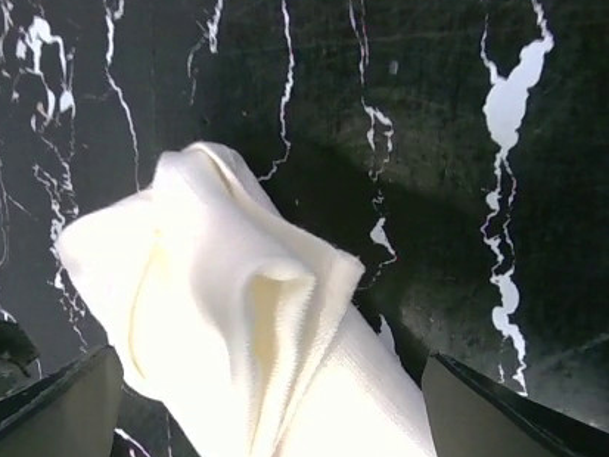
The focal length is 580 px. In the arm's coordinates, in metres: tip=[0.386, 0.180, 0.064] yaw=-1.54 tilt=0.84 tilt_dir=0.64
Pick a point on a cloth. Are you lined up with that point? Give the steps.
Cloth: pixel (229, 317)
Where the gripper would land if lowered vertically: (288, 353)
Offset right in the image: about -0.012 m
Offset up in the image: about 0.011 m
Image right, in the arm's axes = (cos(yaw), sin(yaw)) = (cos(-1.54), sin(-1.54)) = (0.031, -1.000)
Image up, in the arm's axes = (-sin(yaw), cos(yaw)) = (1.000, 0.031)
Move = offset right * image right + offset up * image up = -0.012 * (0.031, -1.000) + 0.011 * (1.000, 0.031) = (0.011, 0.012) m
Goal = tip + move = (0.386, 0.180) + (0.011, 0.012) = (0.397, 0.192) m
Length of the move = sqrt(0.011^2 + 0.012^2) = 0.016 m
Lined up (within 0.02 m)? 0.016 < 0.02, so yes
